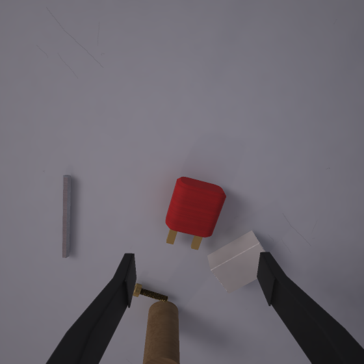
the bolt at pixel (149,293) alignment move from the gripper's centerline - Left by 4.0 cm, then down by 8.3 cm
delta to the cylinder at pixel (162,335) (gripper frame) - Left by 2.6 cm, then down by 9.8 cm, then forward by 2.7 cm
the driver bit at pixel (65,215) sideways distance from gripper - Left by 10.5 cm
